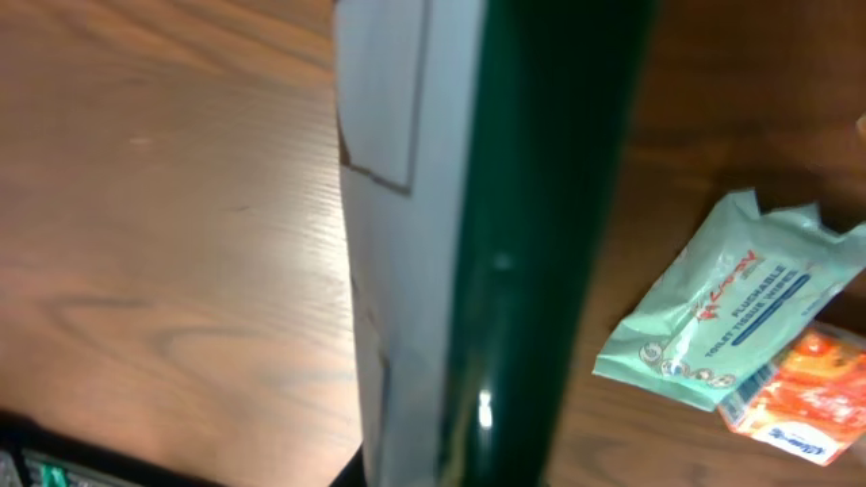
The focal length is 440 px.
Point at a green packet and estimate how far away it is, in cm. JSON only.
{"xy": [762, 268], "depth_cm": 20.0}
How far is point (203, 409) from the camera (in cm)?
37.1
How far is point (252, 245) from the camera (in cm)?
29.0
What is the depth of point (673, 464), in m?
0.30
